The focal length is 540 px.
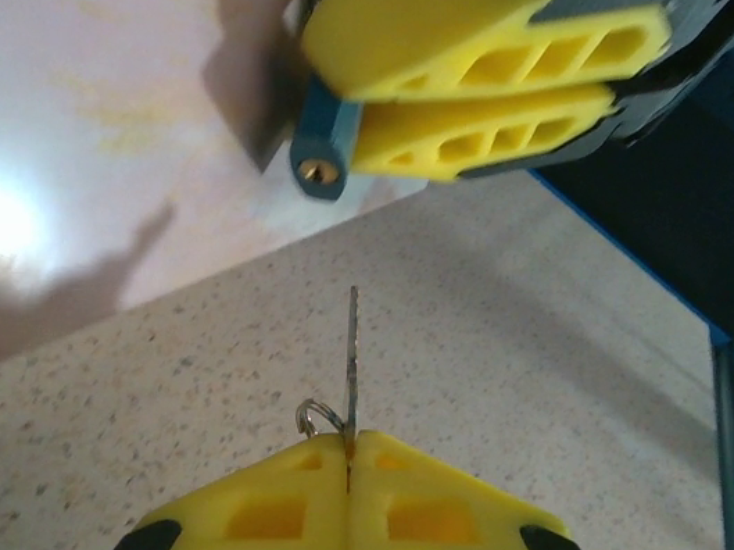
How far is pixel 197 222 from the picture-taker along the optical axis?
0.327 ft

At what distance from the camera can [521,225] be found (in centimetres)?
52.9

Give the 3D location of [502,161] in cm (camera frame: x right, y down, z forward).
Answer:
(3.3, -2.8, 13.3)

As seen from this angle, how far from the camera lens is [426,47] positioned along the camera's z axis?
9.0 cm

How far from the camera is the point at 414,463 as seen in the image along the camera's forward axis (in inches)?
3.15

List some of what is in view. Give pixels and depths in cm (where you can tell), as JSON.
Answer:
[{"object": "padlock", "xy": [317, 142], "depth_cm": 9.3}, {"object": "small ring", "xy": [319, 418]}, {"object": "key", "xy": [353, 343]}]

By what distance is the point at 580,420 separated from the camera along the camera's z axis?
0.336 metres

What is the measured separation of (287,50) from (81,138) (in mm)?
47

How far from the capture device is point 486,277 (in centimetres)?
40.5

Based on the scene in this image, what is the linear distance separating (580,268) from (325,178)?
48.5cm

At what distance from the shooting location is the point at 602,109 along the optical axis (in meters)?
0.121

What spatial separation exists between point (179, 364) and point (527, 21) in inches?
6.67

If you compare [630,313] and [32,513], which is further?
[630,313]

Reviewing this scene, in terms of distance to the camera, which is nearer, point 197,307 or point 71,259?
point 71,259

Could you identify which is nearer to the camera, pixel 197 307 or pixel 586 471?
pixel 197 307

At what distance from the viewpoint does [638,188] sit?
0.693m

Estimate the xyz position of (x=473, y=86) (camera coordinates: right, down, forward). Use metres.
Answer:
(0.020, -0.035, 0.099)

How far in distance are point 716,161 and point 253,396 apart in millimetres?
654
